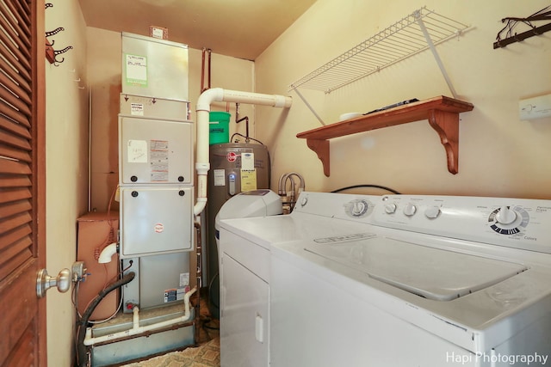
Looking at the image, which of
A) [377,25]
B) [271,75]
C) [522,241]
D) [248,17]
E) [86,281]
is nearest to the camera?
[522,241]

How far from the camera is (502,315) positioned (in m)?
0.45

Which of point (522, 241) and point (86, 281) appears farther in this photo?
point (86, 281)

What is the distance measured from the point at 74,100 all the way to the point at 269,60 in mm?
1680

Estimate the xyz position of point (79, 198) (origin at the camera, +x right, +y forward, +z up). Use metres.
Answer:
(-1.42, 1.99, -0.11)

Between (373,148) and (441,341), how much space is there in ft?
3.94

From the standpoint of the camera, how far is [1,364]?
0.46 meters

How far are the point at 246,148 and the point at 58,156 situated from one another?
1315 millimetres

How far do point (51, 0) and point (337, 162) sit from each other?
1705 mm

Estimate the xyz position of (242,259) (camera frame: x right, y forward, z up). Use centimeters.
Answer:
(-15, 121, -33)

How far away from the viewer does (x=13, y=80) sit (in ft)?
1.78

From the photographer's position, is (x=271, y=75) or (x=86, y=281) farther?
(x=271, y=75)

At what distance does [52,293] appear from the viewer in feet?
4.25

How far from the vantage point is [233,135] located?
2715mm

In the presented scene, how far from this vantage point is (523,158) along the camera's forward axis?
953mm

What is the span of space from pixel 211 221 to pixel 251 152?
709mm

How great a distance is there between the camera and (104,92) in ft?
7.95

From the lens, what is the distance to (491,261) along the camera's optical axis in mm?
764

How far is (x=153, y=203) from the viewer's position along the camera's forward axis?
1.81 meters

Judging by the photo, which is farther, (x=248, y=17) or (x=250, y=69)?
(x=250, y=69)

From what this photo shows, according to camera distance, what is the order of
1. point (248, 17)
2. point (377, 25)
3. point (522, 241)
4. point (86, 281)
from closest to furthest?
point (522, 241), point (377, 25), point (86, 281), point (248, 17)

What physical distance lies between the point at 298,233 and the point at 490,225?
65cm

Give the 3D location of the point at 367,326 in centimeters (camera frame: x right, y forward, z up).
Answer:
(20, 59, -31)
